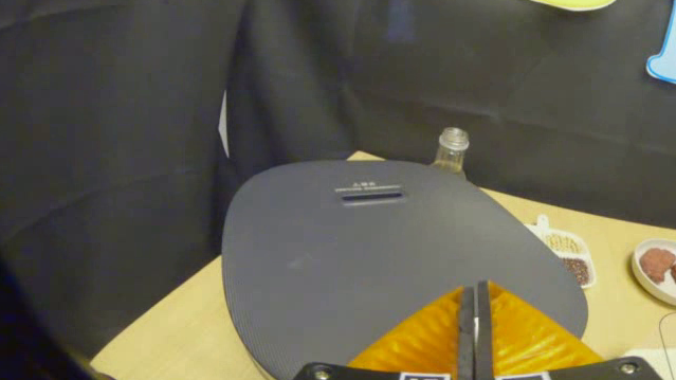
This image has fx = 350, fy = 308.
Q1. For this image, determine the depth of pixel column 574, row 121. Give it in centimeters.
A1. 57.4 centimetres.

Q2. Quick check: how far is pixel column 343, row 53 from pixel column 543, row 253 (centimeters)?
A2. 65.4 centimetres

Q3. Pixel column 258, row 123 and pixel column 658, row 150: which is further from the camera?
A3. Pixel column 258, row 123 is deeper.

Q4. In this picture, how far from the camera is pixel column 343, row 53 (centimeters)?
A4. About 70.7 centimetres from the camera.

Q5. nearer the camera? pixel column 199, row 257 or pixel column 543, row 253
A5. Should be pixel column 543, row 253.

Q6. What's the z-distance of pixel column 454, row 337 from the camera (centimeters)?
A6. It's 11.0 centimetres away.

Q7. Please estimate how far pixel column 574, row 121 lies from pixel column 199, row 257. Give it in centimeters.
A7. Approximately 96.7 centimetres.

